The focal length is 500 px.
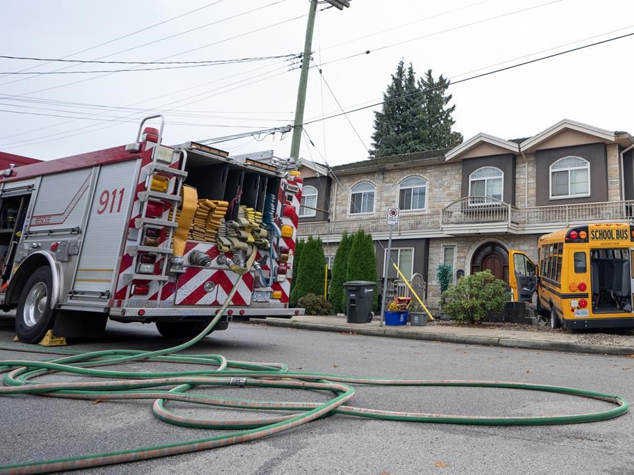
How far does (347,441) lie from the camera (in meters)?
3.05

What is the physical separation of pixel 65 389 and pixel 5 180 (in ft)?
19.8

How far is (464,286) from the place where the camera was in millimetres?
13894

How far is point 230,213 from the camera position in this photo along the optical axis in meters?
7.46

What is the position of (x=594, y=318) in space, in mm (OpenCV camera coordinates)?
(6163, 1791, 10882)

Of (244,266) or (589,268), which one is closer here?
(244,266)

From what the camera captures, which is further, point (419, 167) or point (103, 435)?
point (419, 167)

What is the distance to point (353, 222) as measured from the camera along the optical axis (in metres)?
25.0

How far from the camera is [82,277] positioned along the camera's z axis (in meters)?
6.63

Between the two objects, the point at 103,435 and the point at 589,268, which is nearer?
the point at 103,435

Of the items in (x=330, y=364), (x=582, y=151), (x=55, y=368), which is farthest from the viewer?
(x=582, y=151)

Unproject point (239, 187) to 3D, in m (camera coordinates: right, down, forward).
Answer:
(-1.16, -0.75, 7.42)

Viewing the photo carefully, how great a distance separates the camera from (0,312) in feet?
47.4

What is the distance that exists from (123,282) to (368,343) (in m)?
5.02

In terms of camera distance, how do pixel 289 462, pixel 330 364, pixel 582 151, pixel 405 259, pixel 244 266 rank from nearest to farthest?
pixel 289 462
pixel 330 364
pixel 244 266
pixel 582 151
pixel 405 259

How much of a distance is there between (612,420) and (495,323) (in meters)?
11.3

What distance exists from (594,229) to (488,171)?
1052 cm

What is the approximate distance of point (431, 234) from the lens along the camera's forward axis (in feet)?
72.3

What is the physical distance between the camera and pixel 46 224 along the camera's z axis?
7520mm

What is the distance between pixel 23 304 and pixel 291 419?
19.2 feet

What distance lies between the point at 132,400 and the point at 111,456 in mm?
1564

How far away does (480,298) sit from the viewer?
44.1 feet

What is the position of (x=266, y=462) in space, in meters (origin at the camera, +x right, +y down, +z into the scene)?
(-0.27, 1.19, 2.63)
